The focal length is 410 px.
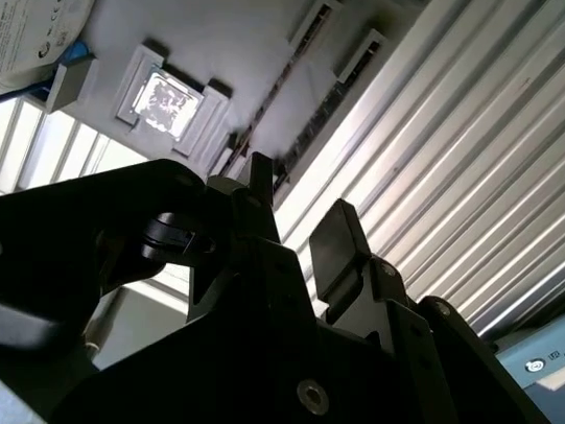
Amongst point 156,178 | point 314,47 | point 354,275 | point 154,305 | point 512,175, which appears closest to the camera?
point 156,178

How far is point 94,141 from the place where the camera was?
30.2cm

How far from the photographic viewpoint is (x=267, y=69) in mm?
270

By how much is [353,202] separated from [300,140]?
0.069 metres

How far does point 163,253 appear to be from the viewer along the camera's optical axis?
0.099 m

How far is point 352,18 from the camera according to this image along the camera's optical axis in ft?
0.838

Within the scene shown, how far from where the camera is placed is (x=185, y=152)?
11.44 inches

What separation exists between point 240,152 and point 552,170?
0.779 ft

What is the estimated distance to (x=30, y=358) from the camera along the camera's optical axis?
0.064 m

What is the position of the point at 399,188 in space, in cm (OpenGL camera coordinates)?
(9.1, 1.8, -32.1)

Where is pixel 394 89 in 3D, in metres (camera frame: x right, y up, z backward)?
(0.077, 0.085, -0.284)

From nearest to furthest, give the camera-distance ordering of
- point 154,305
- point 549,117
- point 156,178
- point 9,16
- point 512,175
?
1. point 156,178
2. point 9,16
3. point 549,117
4. point 512,175
5. point 154,305

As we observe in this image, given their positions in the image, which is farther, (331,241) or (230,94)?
(230,94)

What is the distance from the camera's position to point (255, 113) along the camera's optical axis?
0.933 feet

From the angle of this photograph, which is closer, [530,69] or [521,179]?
[530,69]

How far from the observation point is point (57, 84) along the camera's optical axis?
9.44 inches

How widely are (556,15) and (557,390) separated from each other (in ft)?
1.052

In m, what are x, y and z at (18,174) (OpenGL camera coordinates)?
(-0.204, 0.029, -0.316)

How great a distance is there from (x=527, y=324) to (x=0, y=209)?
0.438 metres

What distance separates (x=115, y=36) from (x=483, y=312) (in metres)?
0.379

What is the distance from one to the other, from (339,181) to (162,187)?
0.231m

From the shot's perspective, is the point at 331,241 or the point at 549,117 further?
the point at 549,117

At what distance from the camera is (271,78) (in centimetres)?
27.3
